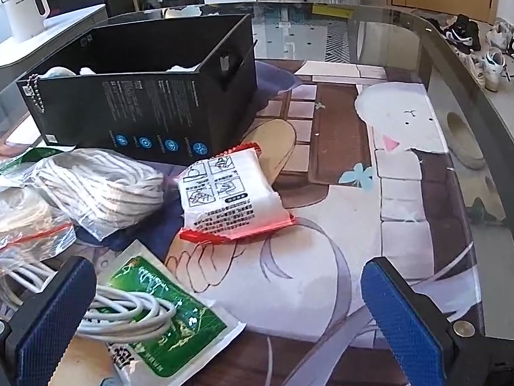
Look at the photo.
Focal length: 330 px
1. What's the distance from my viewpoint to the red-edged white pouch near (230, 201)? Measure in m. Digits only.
0.170
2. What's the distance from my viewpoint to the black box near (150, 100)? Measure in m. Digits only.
0.200
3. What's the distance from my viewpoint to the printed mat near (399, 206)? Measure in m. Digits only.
0.182
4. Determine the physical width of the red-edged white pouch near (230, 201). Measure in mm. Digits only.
49
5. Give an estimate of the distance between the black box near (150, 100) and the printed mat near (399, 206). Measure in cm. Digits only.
17.1
